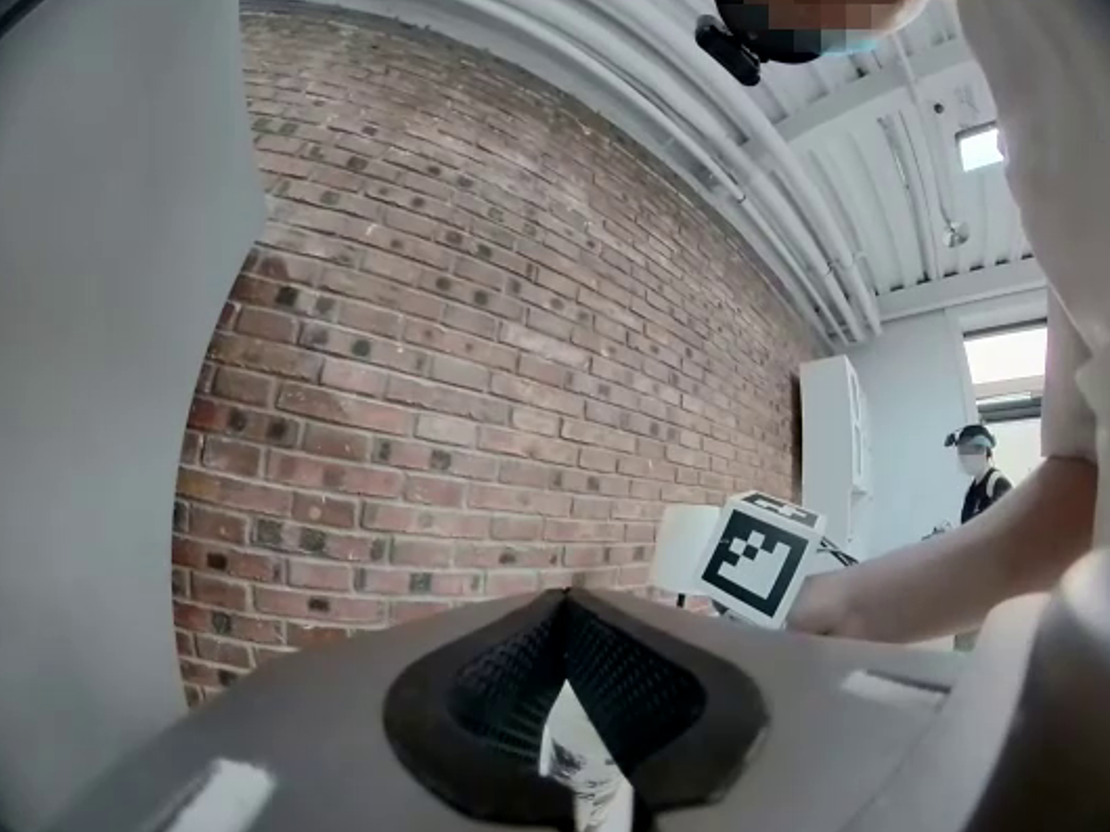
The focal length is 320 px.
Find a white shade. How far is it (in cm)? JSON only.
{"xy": [687, 527], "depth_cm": 60.7}
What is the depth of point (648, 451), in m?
0.885
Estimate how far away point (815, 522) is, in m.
0.171
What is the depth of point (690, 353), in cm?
104.8
